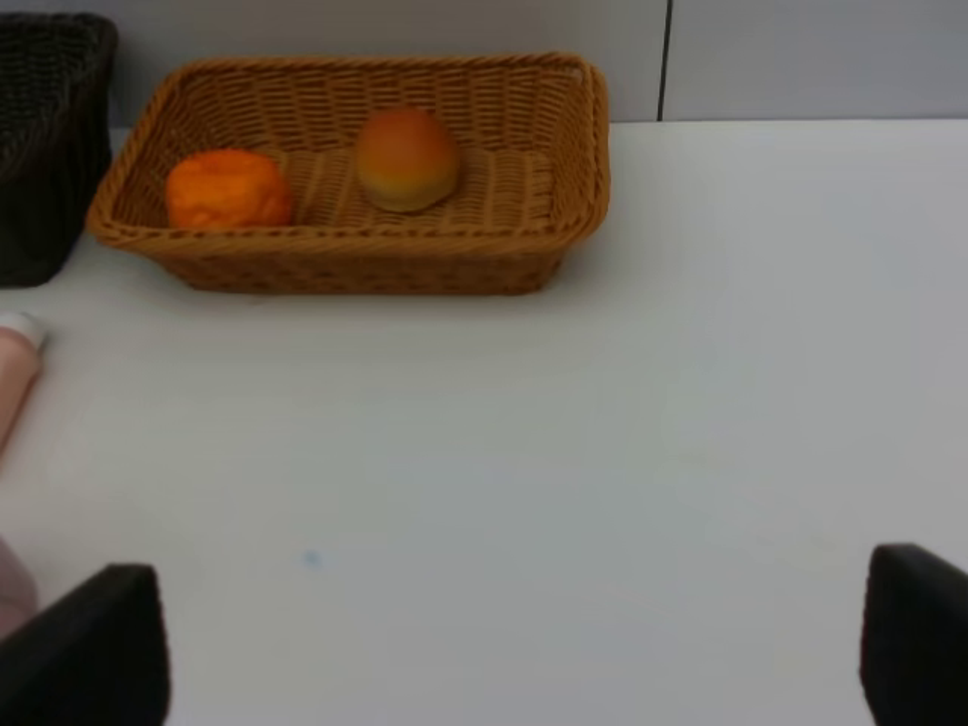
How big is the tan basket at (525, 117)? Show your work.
Actual size ≈ 28.8 cm
Edges: (109, 173), (608, 173)
Apparent size = 608 − 109 = 499 px
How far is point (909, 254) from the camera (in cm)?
54.3
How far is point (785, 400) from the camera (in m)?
0.475
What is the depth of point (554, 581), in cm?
41.2
